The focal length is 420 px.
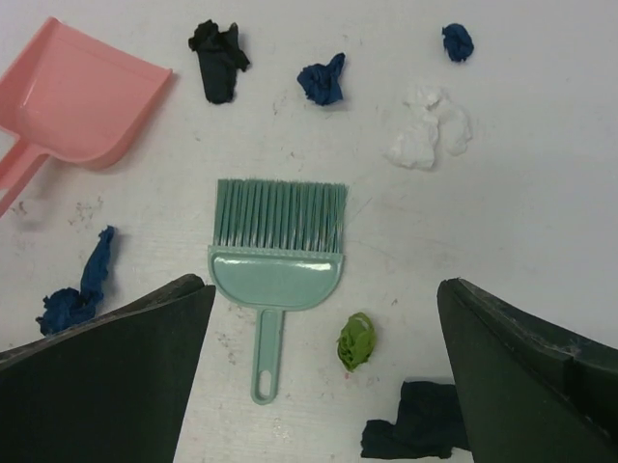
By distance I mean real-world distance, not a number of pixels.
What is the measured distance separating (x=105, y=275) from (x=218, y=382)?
0.140 meters

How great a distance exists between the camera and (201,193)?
1.298 ft

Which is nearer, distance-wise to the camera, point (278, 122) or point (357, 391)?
point (357, 391)

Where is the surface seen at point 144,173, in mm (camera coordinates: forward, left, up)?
(405, 156, 55)

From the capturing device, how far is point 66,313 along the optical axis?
1.206ft

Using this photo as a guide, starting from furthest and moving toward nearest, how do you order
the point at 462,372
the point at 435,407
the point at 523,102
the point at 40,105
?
the point at 40,105 > the point at 523,102 > the point at 435,407 > the point at 462,372

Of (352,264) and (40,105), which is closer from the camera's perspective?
(352,264)

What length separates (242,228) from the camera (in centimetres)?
38.4

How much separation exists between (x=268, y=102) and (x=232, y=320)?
0.674 feet

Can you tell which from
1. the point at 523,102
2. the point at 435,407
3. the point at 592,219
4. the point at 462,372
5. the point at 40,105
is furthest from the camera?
the point at 40,105

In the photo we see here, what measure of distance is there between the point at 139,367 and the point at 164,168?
33.7 centimetres

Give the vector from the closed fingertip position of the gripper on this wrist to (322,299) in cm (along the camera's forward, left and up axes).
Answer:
(21.4, -0.7, -4.1)

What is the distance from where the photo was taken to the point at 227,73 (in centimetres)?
40.3

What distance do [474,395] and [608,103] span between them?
0.374 m

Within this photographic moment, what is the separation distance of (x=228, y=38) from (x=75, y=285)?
27.1cm

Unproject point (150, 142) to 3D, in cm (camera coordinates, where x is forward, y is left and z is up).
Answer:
(41.0, 15.2, 8.6)

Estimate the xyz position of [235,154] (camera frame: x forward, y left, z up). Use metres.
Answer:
(0.397, 0.069, 0.072)

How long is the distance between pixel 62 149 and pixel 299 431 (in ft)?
1.126

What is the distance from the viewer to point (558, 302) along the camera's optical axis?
0.342 meters

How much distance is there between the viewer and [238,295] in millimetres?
376

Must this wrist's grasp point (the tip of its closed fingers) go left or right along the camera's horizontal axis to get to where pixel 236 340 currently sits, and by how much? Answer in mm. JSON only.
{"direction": "left", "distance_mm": 68}

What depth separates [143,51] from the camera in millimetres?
425

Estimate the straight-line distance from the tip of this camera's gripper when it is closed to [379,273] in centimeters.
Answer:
22.4

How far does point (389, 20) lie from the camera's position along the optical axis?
39.9cm

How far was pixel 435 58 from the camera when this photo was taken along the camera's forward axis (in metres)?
0.388

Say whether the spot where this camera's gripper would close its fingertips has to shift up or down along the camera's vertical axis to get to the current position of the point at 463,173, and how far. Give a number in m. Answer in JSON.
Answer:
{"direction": "up", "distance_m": 0.070}
